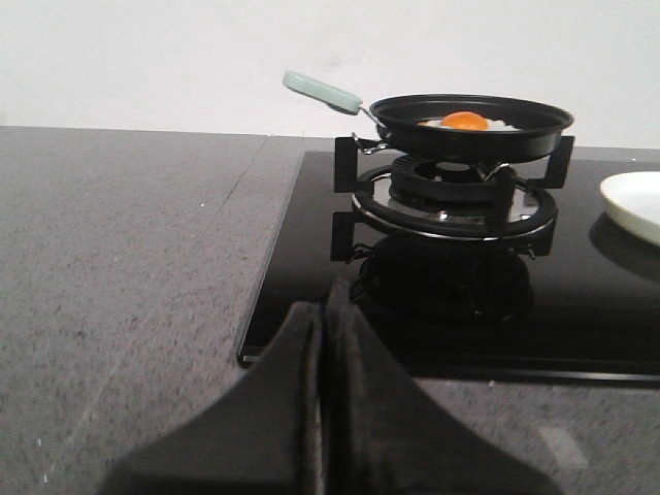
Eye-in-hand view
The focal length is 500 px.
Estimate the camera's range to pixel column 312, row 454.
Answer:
about 7.6 cm
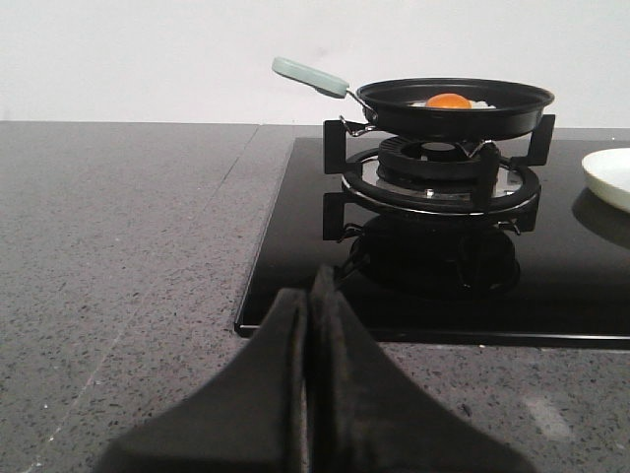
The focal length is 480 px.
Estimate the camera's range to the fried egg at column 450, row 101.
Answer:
about 42.9 cm
